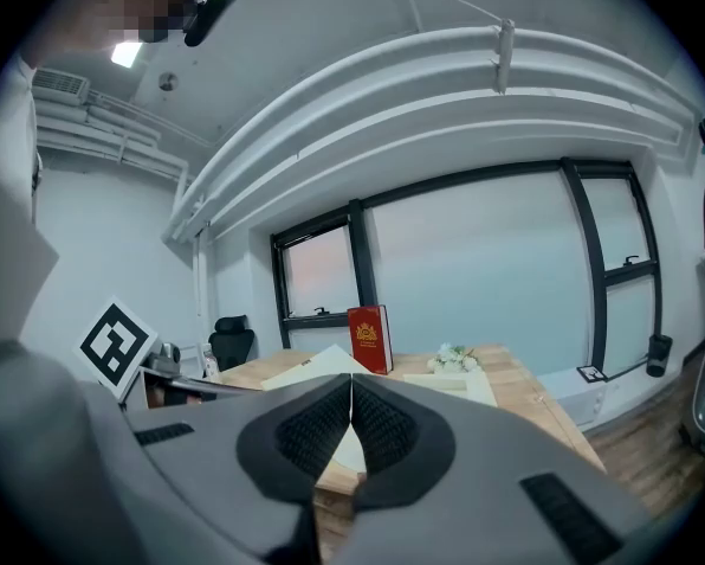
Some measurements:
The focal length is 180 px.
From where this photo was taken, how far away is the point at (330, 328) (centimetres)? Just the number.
145.7
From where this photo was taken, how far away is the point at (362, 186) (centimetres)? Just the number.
115.9
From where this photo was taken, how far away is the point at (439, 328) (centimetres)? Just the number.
113.2
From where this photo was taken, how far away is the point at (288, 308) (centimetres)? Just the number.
165.3
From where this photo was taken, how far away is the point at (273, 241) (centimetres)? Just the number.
167.7
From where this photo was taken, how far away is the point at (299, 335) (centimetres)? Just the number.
160.6
